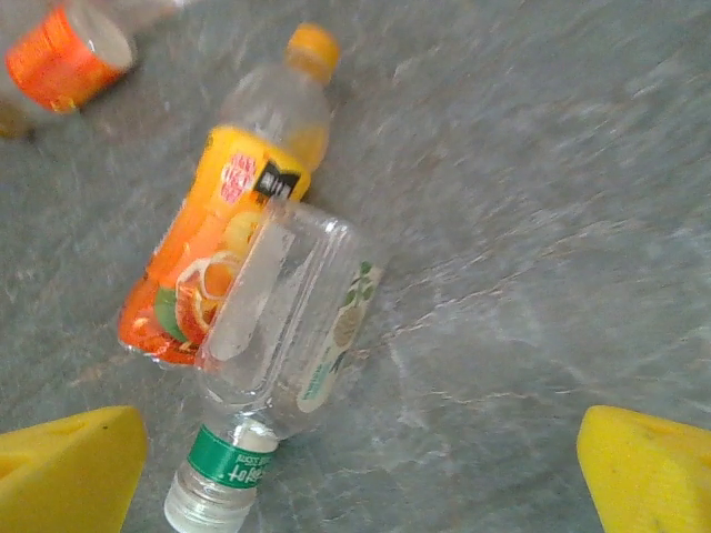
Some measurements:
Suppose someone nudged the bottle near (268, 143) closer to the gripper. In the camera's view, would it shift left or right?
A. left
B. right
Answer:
B. right
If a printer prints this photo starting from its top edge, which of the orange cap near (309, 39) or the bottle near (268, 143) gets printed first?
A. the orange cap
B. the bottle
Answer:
A. the orange cap
